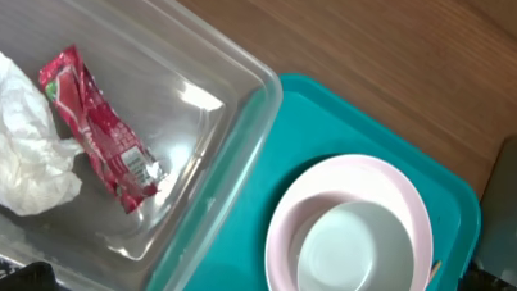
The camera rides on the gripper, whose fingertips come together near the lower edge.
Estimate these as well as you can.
<question>Checking: how far is the red wrapper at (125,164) from my camera right now?</question>
<answer>It's about 33.8 centimeters away.</answer>
<question>How far apart are the jaw tips and the pink bowl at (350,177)?</question>
<answer>Approximately 33.4 centimeters.</answer>
<question>Horizontal alignment with the red wrapper requires moving which way, left or right?</question>
<answer>Left, judging by the image.</answer>
